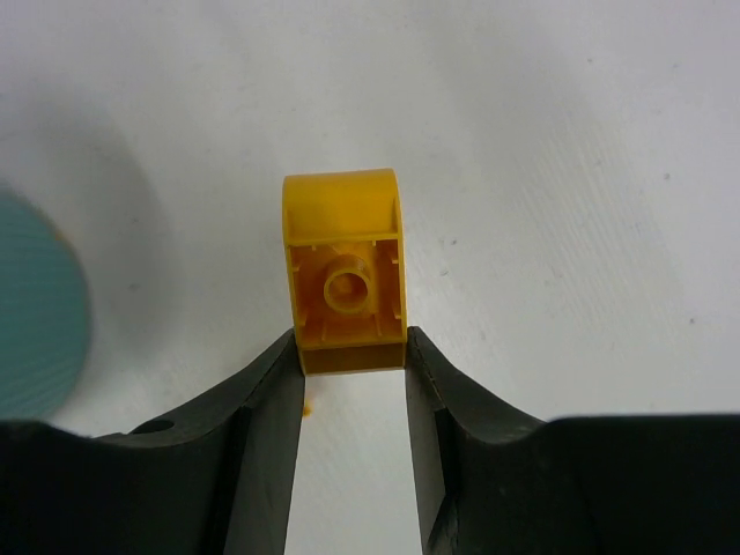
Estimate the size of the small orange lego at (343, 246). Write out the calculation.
Actual size ~ 5.7 cm
Edges: (338, 173), (352, 370)
Size in pixels = sqrt((352 - 338)**2 + (370 - 173)**2) = 197 px
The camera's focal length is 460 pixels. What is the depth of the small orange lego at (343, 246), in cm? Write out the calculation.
Distance from the camera = focal length * actual size / size in pixels = 460 * 5.7 / 197 = 13.3 cm
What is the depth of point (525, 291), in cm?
27.1
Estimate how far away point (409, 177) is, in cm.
25.9
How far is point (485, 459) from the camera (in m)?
0.04
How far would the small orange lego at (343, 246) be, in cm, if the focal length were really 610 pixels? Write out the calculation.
Distance from the camera = focal length * actual size / size in pixels = 610 * 5.7 / 197 = 17.6 cm
